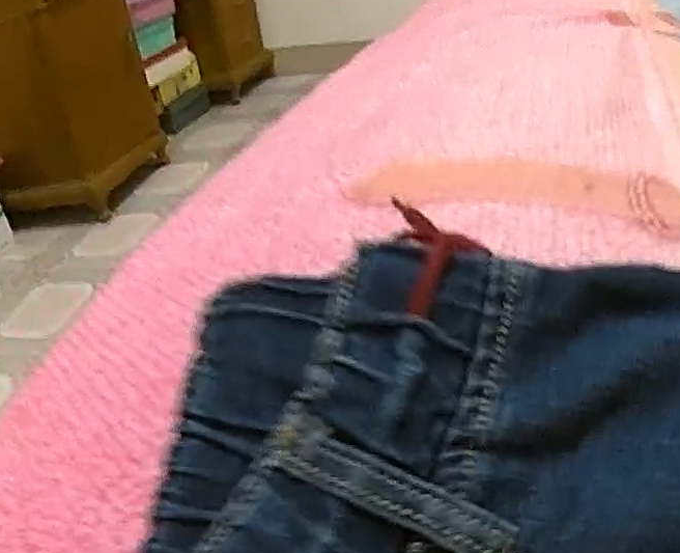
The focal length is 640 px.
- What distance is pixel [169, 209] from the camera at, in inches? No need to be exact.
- Depth: 61 in.
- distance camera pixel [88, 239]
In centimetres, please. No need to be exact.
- It's roughly 150 cm from the lens.
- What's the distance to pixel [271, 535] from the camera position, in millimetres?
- 151 mm from the camera.
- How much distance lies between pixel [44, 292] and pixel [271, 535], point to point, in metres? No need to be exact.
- About 1.34 m.
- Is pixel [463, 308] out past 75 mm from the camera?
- yes
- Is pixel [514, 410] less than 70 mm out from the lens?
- no
